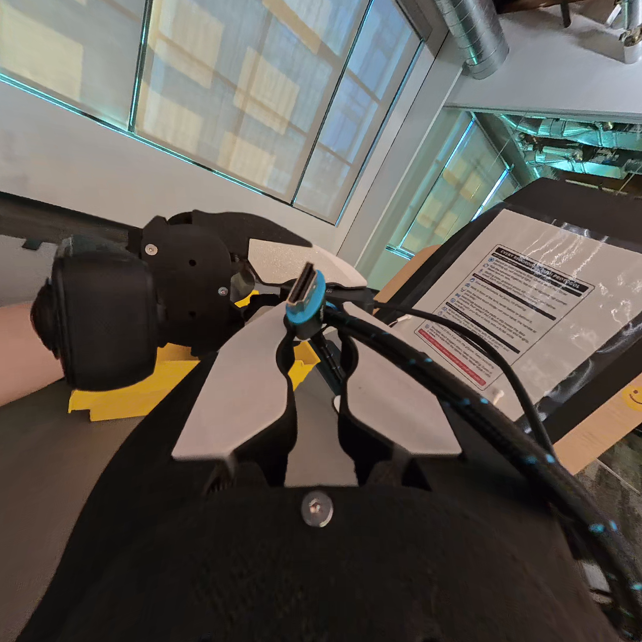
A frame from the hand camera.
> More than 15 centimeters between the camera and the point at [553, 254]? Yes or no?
Yes.
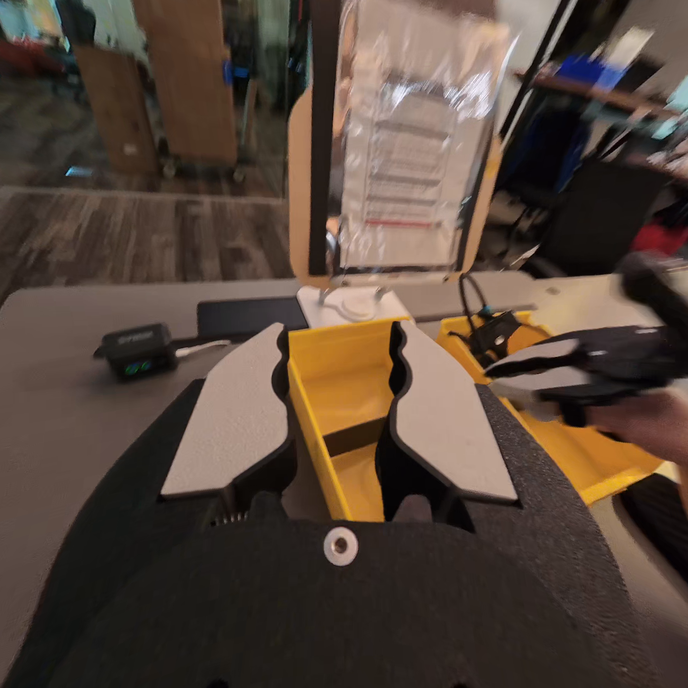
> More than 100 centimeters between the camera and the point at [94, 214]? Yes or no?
Yes.
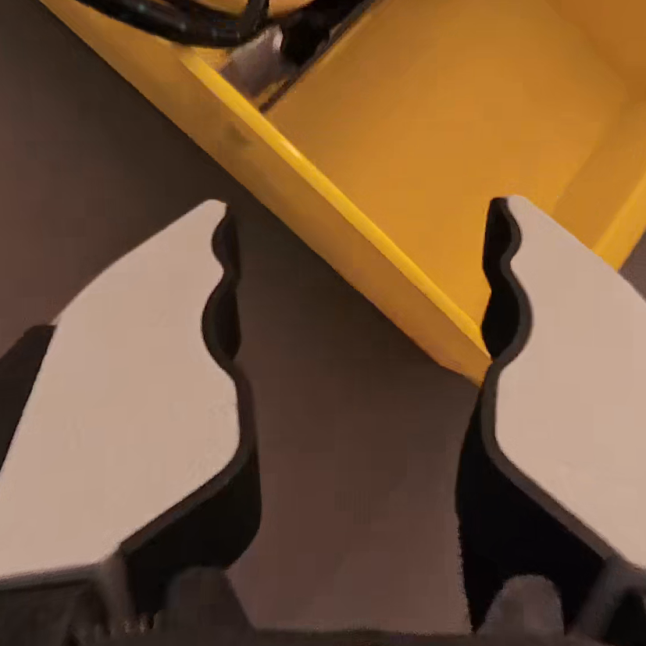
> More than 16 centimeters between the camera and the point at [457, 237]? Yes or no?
Yes.
